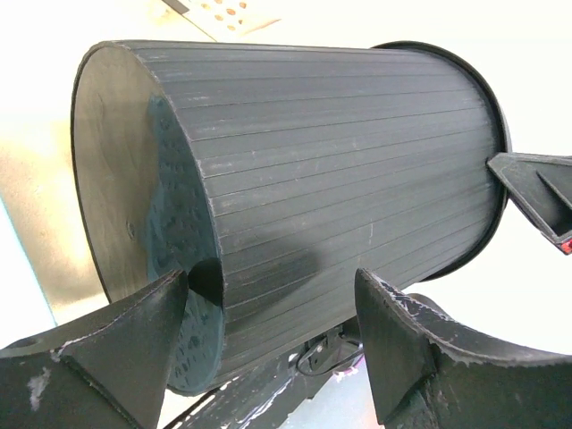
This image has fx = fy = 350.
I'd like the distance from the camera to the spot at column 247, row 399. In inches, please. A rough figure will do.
16
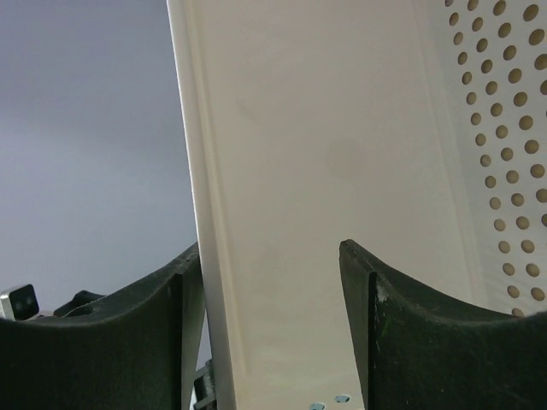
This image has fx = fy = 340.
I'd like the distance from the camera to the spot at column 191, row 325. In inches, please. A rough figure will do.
4
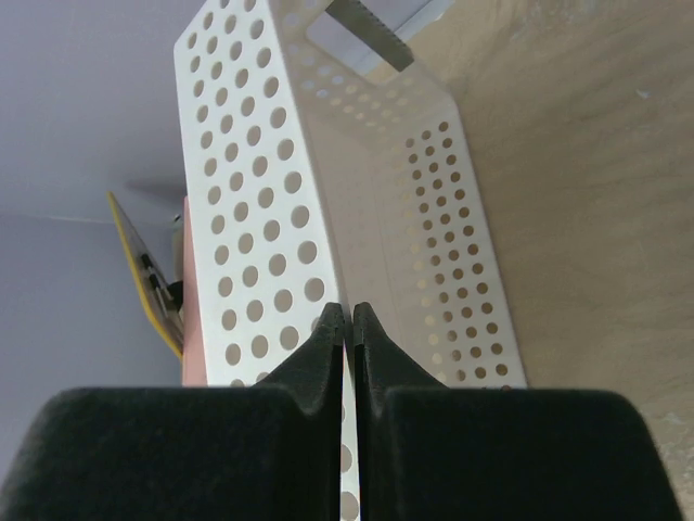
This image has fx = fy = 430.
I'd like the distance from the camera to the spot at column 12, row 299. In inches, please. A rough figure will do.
28
